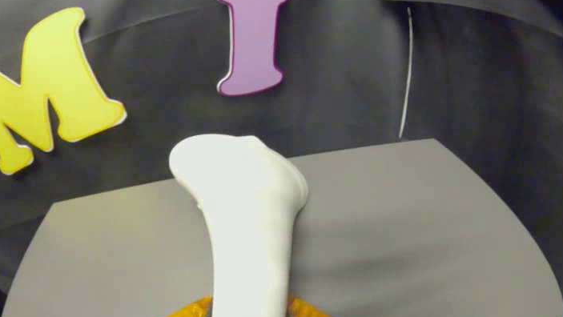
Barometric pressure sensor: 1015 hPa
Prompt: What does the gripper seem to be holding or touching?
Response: A smooth white object with a rounded, wider end

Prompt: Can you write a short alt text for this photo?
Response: A white object with a rounded end over a flat grey surface, with colourful letters on a black background behind it.

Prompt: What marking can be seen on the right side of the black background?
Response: There is a thin, pale, nearly vertical line on it.

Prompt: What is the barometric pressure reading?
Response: 1015 hPa

Prompt: How much greater is the camera distance to the spot at (82, 129) than to the spot at (424, 256)?
Response: Roughly 0.246 m farther from the camera.

Prompt: How much further from the camera does the spot at (170, 74) appear to be than the spot at (96, 218)?
Response: It's 0.230 m farther away.

Prompt: Compared with the spot at (321, 257), is the spot at (97, 56) closer to the camera? Answer yes or no.
Response: No

Prompt: Assess if the dark booth wall near (346, 65) is at a larger distance from the camera than the pale grey counter near (434, 249). Answer yes or no.
Response: Yes

